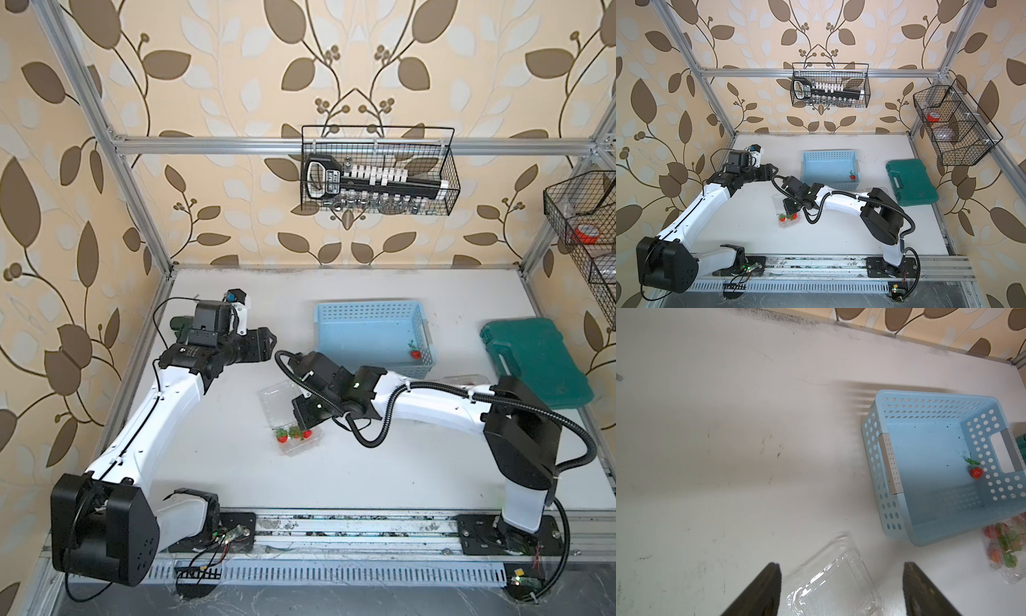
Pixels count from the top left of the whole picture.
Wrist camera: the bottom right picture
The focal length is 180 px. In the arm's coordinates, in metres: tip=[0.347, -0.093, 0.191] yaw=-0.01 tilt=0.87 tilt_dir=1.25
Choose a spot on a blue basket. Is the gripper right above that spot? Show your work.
Blue basket: at (934, 395)
Spot straight below the gripper: (799, 551)
Error right in the image ≈ 0.200 m
Error up in the image ≈ 0.233 m
Image right, in the arm's axes = (cos(yaw), sin(yaw)) = (cos(-0.01), sin(-0.01)) = (1.000, -0.010)
Image up, in the arm's axes = (-sin(yaw), cos(yaw)) = (0.010, 1.000)
Move = error right * image right + error up * image up = 0.200 * (1.000, -0.010) + 0.233 * (0.010, 1.000) = (0.202, 0.231) m
New position = tip + move = (0.347, -0.093) + (0.202, 0.231) = (0.549, 0.138) m
Length of the move = sqrt(0.202^2 + 0.231^2) = 0.307 m
Lined up (within 0.02 m)? 0.307 >= 0.02, so no
